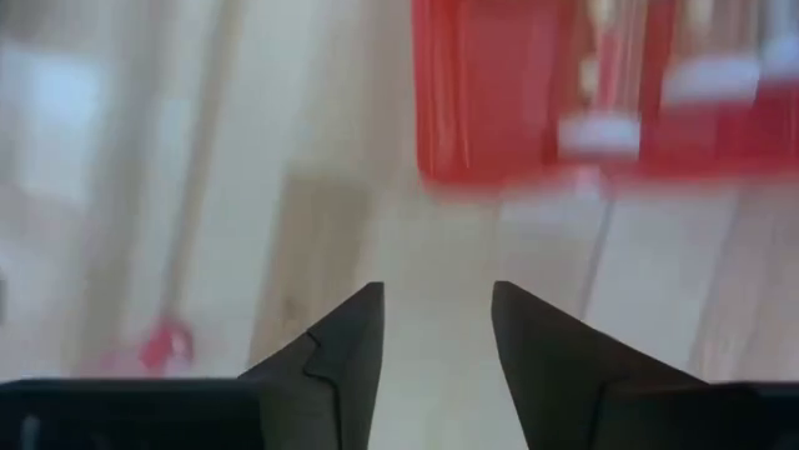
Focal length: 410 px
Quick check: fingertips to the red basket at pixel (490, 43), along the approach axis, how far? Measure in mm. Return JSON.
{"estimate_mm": 80}
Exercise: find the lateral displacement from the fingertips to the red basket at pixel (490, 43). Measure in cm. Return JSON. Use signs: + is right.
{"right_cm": 2.5}
